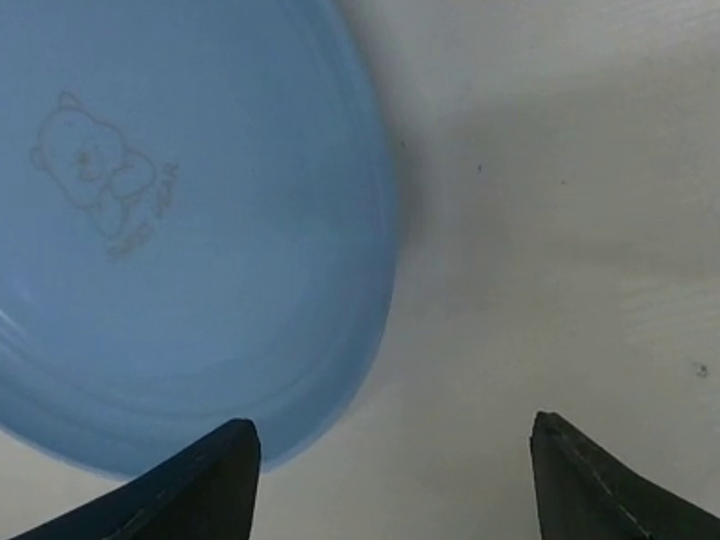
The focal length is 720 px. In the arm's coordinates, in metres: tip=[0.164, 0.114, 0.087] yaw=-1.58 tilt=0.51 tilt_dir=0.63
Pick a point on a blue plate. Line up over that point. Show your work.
Blue plate: pixel (106, 166)
Spot straight below the gripper: (472, 304)
Error right in the picture: about -0.109 m
Error up in the picture: about 0.034 m
Picture right, in the arm's axes = (cos(yaw), sin(yaw)) = (cos(-1.58), sin(-1.58)) = (-0.009, -1.000)
Picture up, in the arm's axes = (-sin(yaw), cos(yaw)) = (1.000, -0.009)
Move = error right * picture right + error up * picture up = -0.109 * (-0.009, -1.000) + 0.034 * (1.000, -0.009) = (0.035, 0.109) m
New position = tip + move = (0.164, 0.114) + (0.035, 0.109) = (0.199, 0.223) m
Length of the move = sqrt(0.035^2 + 0.109^2) = 0.114 m
Lined up before moving (within 0.02 m)? 0.114 >= 0.02, so no
